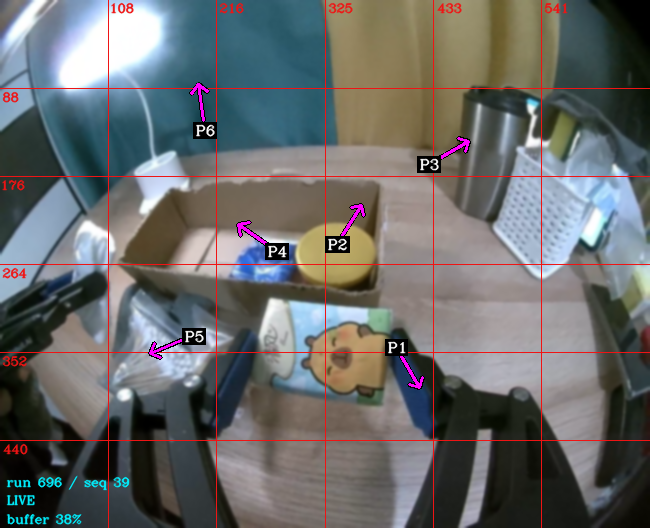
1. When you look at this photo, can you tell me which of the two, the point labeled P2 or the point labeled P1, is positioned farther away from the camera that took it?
I think the point labeled P2.
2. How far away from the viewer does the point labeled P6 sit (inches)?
Approximately 14.0 inches.
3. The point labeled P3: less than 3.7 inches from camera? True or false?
False.
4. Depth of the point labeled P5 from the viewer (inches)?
The camera is 5.9 inches from the point labeled P5.
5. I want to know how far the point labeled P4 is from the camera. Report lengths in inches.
Close to 11.3 inches.
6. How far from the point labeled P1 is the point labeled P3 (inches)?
About 10.9 inches apart.
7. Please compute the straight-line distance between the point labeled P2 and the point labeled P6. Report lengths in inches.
17.2 inches
